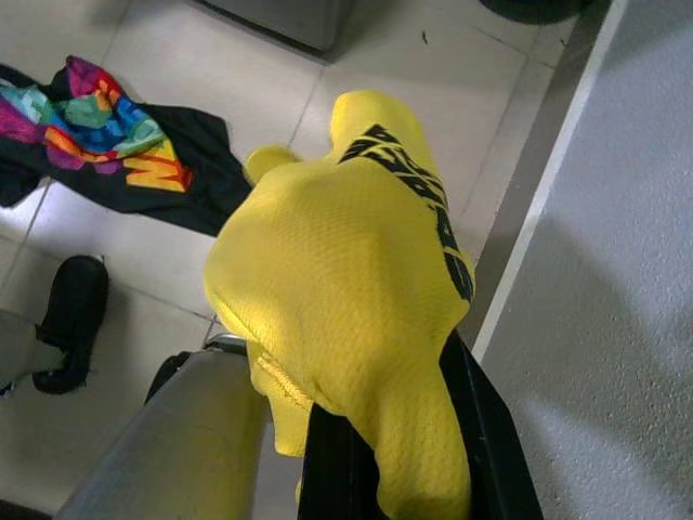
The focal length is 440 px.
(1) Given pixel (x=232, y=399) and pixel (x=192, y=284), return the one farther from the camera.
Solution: pixel (x=192, y=284)
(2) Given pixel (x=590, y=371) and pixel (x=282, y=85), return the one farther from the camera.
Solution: pixel (x=282, y=85)
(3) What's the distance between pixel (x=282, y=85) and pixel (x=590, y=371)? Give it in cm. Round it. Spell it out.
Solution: fifty-three centimetres
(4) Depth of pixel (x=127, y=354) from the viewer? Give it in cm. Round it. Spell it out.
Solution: sixty-three centimetres
